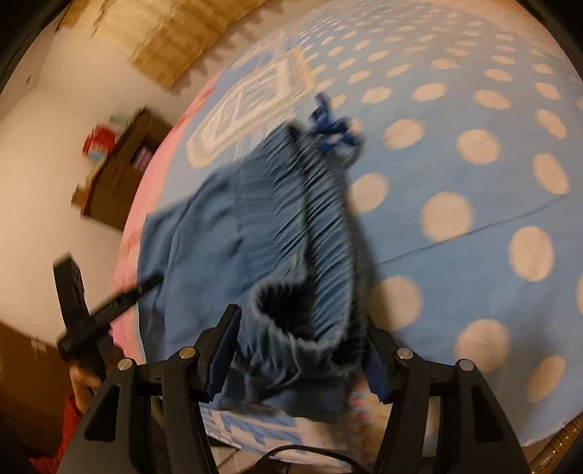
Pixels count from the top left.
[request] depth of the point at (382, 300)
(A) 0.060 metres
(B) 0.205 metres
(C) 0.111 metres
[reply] (C) 0.111 metres
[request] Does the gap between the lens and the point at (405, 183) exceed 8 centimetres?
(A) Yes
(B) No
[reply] (A) Yes
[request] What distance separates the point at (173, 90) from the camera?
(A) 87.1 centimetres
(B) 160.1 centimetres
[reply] (B) 160.1 centimetres
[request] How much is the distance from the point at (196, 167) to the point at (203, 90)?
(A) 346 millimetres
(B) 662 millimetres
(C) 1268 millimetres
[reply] (B) 662 millimetres
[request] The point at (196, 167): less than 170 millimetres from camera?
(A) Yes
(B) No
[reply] (B) No
